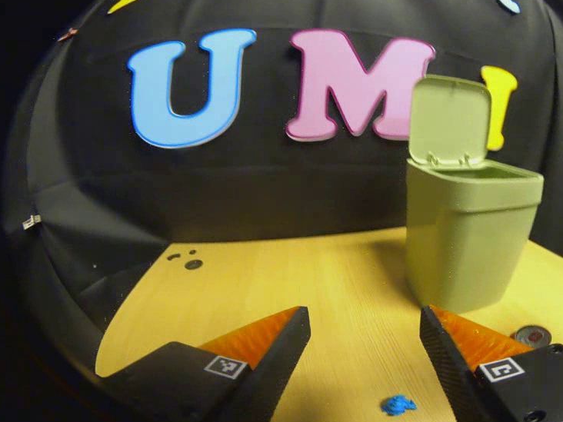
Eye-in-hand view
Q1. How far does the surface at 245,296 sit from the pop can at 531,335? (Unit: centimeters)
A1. 55.2 centimetres.

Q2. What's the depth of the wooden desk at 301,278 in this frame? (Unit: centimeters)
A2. 53.7 centimetres.

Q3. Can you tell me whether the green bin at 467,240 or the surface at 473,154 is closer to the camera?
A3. The green bin at 467,240.

